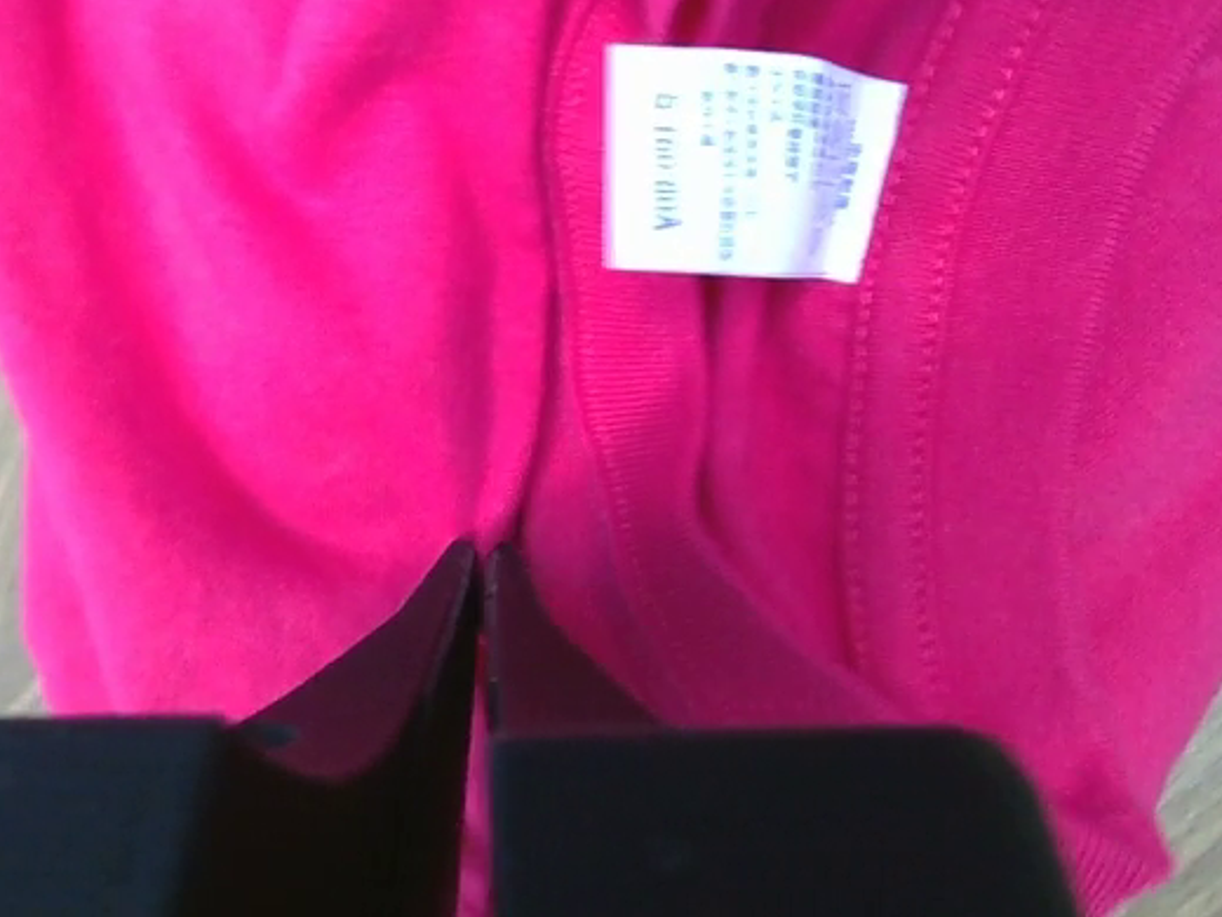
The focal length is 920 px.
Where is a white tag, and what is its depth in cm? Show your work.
Pixel: (743, 156)
Edge pixels: (606, 155), (885, 171)
Size in pixels = √((885 - 606)² + (171 - 155)²) = 279 px
True size ≈ 3.6 cm
Depth = focal length × true size / size in pixels = 920 × 3.6 / 279 = 11.9 cm
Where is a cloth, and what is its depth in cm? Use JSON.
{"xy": [269, 125], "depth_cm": 13.7}
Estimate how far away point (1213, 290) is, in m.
0.114
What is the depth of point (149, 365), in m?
0.150
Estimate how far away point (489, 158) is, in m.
0.132
